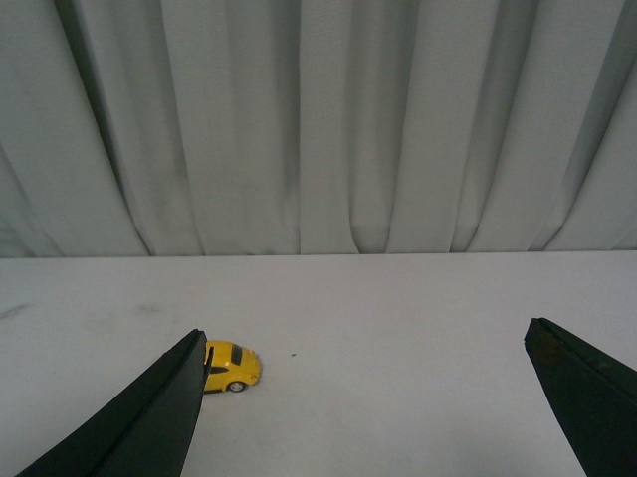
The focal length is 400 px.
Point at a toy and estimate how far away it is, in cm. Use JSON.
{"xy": [235, 370], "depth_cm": 35.9}
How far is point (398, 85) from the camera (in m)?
0.430
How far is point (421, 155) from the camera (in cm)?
44.8
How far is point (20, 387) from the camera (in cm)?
40.3
